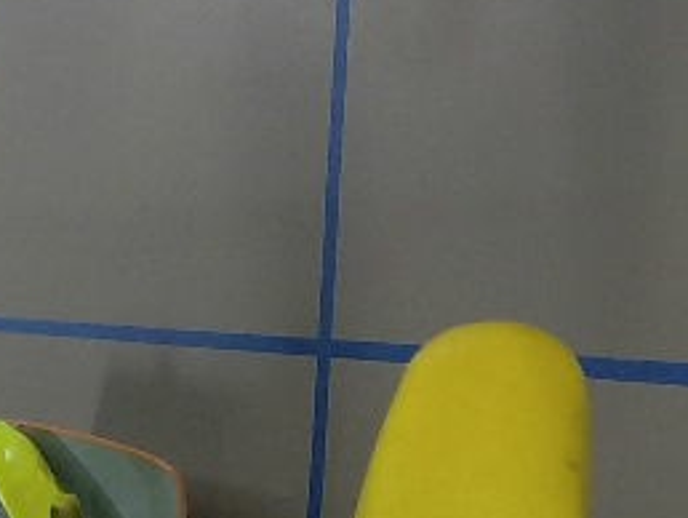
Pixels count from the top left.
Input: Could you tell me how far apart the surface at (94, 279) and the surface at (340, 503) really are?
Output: 26.0 cm.
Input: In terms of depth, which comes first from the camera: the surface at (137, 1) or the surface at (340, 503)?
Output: The surface at (340, 503).
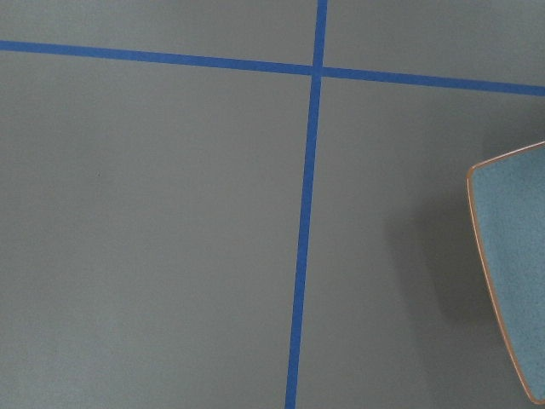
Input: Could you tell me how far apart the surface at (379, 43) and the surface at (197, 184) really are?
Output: 23.1 cm.
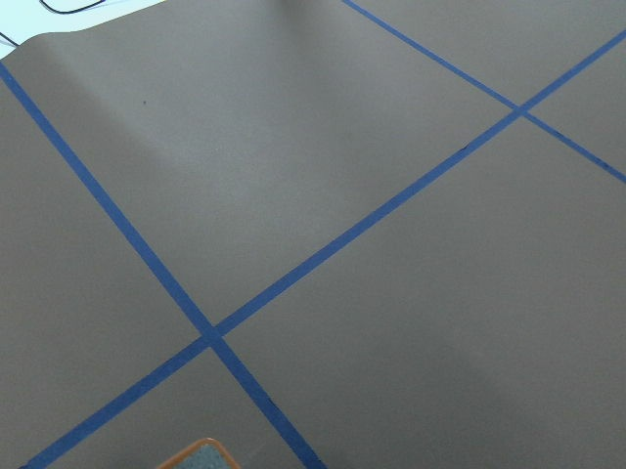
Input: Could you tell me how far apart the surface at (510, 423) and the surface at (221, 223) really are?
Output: 26.3 cm.
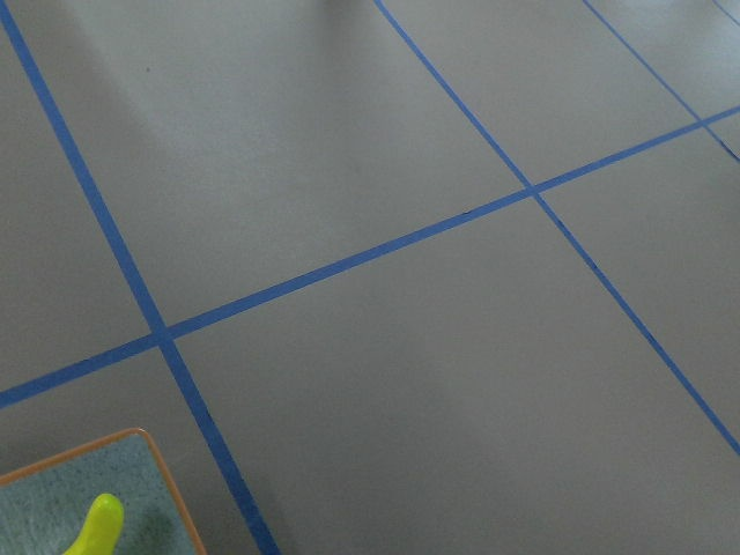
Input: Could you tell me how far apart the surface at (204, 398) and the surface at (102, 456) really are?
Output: 9.3 cm.
